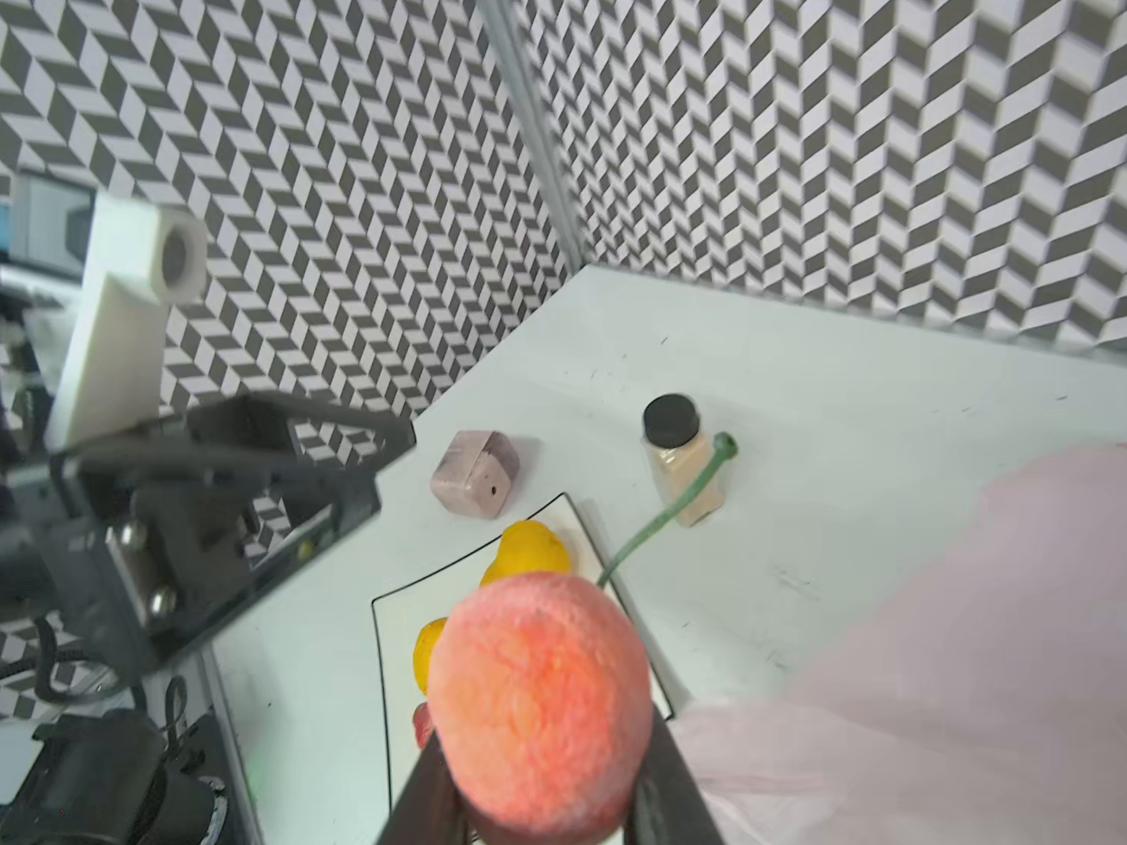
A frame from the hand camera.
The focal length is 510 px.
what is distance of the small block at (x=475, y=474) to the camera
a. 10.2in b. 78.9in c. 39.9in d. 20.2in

d.

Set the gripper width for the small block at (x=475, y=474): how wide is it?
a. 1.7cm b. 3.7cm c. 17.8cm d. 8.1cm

d.

